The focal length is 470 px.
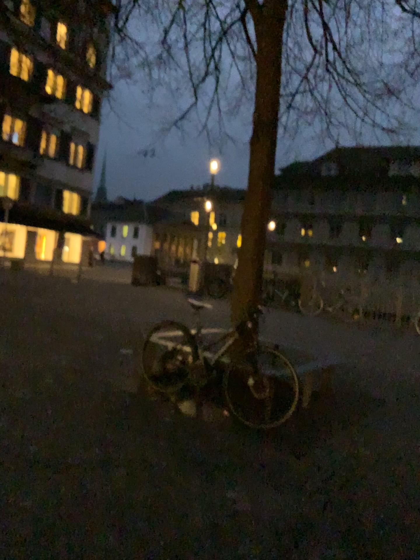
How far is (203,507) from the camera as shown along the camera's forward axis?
8.20 feet

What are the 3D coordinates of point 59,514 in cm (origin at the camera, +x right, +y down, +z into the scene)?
(-72, 116, 227)

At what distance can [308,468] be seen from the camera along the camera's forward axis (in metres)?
3.21

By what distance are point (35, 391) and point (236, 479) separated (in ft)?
6.39

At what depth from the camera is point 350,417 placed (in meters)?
4.49

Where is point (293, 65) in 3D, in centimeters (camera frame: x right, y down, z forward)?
(68, -170, 384)

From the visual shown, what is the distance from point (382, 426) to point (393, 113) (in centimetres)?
289

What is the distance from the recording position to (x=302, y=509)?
263 centimetres

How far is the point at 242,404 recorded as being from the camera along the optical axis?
4.42 meters

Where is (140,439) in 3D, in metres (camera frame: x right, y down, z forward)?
(-0.48, 1.15, 3.28)

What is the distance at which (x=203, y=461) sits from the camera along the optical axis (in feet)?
10.1

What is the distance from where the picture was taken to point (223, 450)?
3.32 metres

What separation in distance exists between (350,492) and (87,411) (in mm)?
1989

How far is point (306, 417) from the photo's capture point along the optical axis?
14.2 ft

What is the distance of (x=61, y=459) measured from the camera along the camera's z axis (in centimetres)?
285
